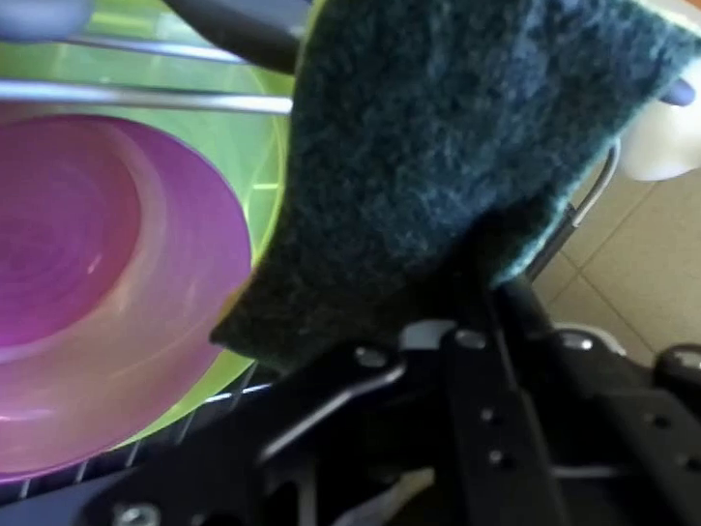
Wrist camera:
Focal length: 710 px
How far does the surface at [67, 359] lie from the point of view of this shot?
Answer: Approximately 26.3 cm.
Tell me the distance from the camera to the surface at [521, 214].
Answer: Approximately 14.4 cm.
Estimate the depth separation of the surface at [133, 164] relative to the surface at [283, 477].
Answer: Approximately 14.4 cm.
